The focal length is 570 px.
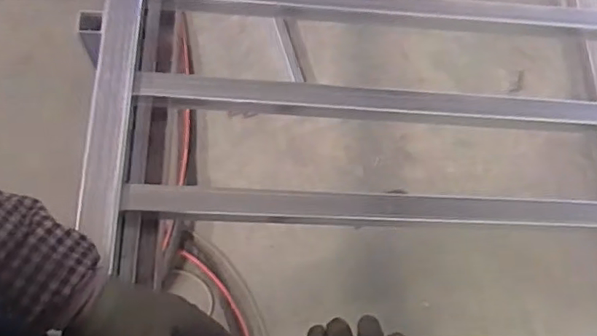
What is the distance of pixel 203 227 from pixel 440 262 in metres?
0.608

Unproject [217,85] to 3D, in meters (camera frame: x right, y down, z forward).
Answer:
(-0.092, -0.094, 0.645)

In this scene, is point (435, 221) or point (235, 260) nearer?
point (435, 221)

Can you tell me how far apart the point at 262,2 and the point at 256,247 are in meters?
0.869

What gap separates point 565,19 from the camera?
30.26 inches

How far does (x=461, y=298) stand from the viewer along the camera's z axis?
1.420 m

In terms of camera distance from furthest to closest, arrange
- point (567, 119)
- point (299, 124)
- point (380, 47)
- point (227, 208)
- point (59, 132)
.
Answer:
point (380, 47) > point (299, 124) > point (59, 132) > point (567, 119) > point (227, 208)

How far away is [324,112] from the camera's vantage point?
26.86 inches

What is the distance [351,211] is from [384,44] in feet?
4.244

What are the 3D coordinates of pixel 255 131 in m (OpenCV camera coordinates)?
(-0.123, -0.104, 1.622)

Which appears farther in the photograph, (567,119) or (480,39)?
(480,39)

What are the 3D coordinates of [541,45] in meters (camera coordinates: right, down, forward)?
(0.692, -0.350, 1.678)

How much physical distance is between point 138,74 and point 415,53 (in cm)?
132.2

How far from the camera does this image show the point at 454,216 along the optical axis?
64.1 centimetres

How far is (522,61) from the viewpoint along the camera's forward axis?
1.722 m

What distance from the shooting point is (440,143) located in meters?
1.665

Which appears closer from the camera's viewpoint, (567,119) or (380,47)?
(567,119)

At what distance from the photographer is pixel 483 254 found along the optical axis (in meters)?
1.458

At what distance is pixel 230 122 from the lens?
1.609 meters

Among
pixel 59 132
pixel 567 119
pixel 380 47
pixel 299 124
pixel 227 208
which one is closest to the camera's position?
pixel 227 208

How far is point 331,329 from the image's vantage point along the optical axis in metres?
0.522

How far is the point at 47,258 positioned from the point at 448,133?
1379 mm

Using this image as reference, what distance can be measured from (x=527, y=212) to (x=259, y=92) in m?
0.331
